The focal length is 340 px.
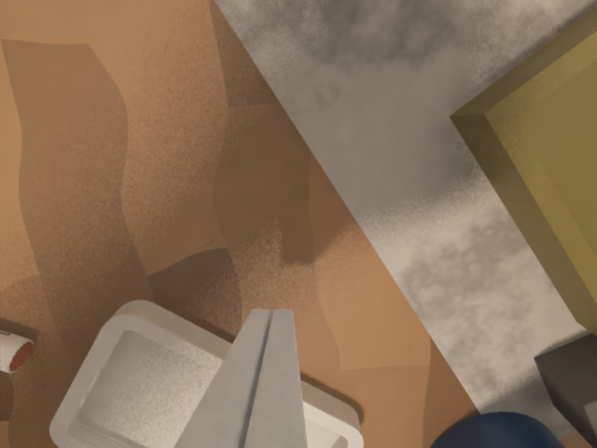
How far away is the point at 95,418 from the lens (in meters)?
0.164

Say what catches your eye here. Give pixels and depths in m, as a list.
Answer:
- tray (165, 386): 0.160 m

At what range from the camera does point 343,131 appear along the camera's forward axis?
0.132 metres

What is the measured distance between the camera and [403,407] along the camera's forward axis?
168mm

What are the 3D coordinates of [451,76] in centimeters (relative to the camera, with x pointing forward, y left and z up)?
(12.7, -5.7, 5.5)

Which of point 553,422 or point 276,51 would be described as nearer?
point 276,51

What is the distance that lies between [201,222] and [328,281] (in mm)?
60

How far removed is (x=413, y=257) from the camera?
0.146 meters

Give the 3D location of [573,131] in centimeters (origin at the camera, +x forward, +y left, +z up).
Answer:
(13.0, -10.4, 3.5)

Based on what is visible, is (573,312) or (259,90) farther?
(573,312)

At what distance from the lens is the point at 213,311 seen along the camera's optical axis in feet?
0.502

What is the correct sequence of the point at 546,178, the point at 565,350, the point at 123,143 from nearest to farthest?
1. the point at 546,178
2. the point at 123,143
3. the point at 565,350

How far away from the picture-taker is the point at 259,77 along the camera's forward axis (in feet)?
0.418

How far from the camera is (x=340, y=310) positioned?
15.3 centimetres

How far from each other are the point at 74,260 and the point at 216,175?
2.85 inches

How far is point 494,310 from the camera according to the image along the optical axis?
0.153 meters

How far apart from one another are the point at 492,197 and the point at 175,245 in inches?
5.22

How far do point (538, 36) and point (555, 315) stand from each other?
0.117m
